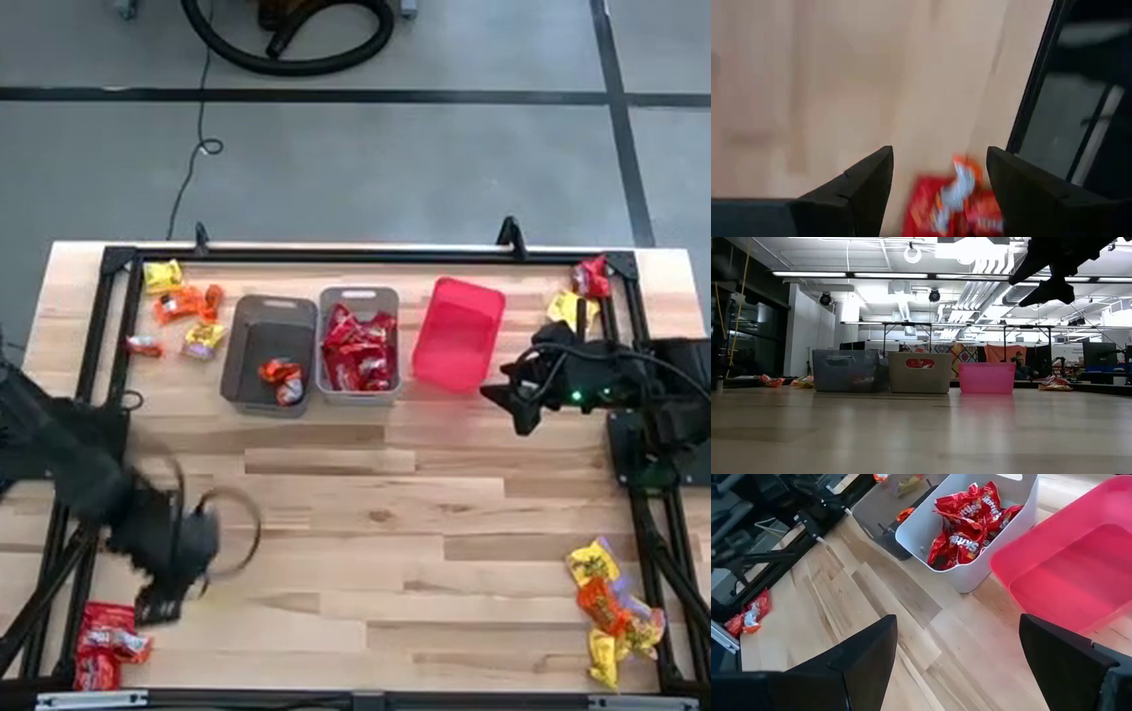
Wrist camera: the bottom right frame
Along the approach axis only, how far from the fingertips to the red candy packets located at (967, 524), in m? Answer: 0.244 m
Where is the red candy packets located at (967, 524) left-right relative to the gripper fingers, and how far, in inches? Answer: Right 1.1 in
